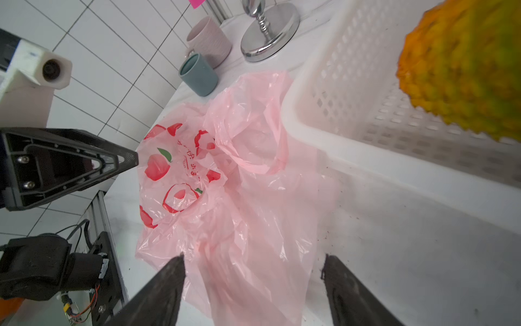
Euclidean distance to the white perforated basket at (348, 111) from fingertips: 19.1 cm.
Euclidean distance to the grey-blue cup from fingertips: 44.4 cm.
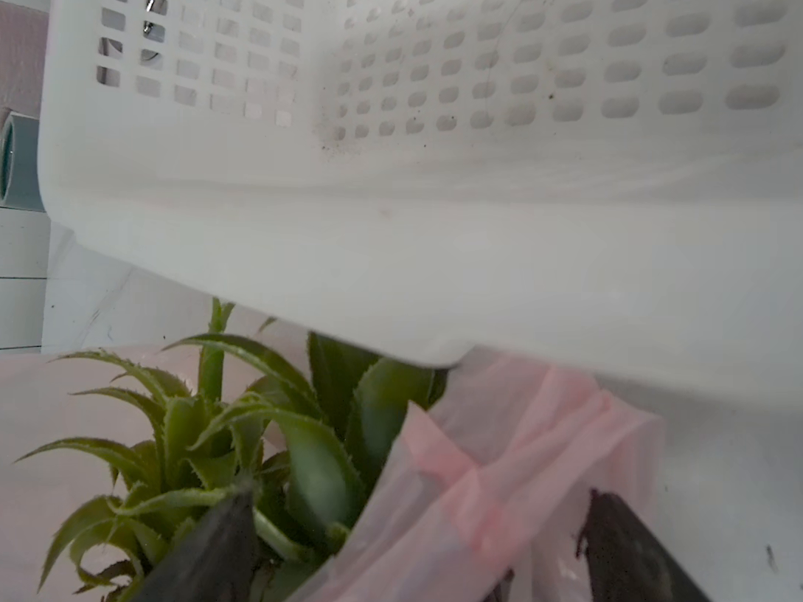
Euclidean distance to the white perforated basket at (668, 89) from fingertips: 11.5 cm.
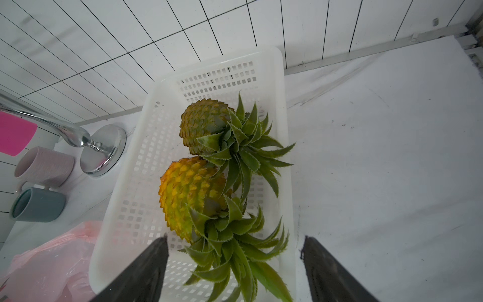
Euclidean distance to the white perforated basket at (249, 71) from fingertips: 29.5 cm.
